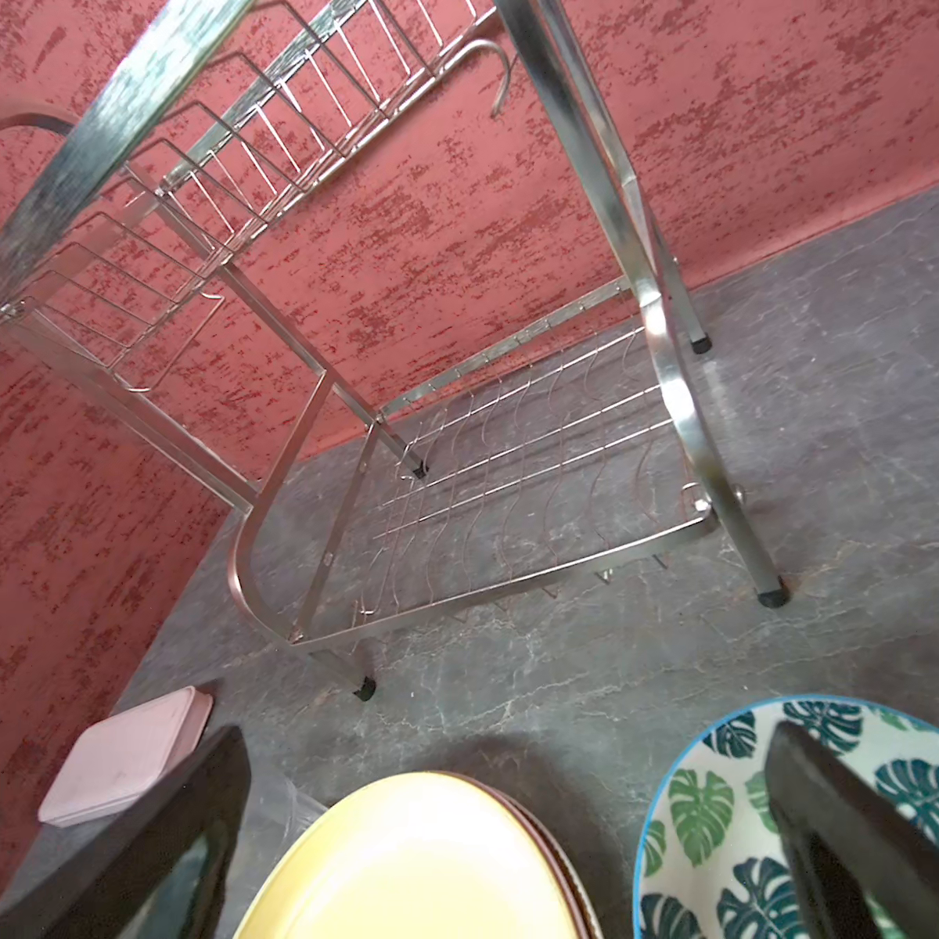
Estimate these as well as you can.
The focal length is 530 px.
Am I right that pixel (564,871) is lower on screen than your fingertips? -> yes
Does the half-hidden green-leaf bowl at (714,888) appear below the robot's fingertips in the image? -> yes
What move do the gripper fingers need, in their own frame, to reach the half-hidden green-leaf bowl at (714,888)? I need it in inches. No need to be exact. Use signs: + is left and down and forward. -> [-3, 5, 2]
